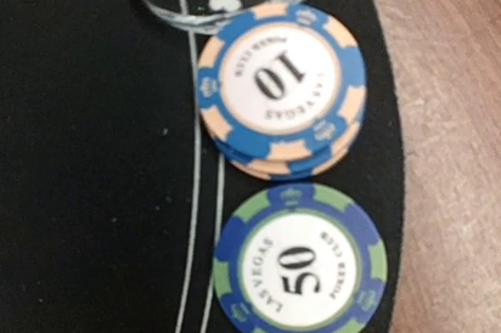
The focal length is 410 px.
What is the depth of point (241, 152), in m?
0.093
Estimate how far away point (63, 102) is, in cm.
11.1
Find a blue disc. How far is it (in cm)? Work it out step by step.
Location: (300, 267)
Endpoints: (214, 269), (387, 269)
Span in the image = 387 − 214 = 173 px
Physical span ≈ 3.9 cm
Depth = focal length × physical span / span in the image = 410 × 3.9 / 173 = 9.2 cm
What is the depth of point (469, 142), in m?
0.096
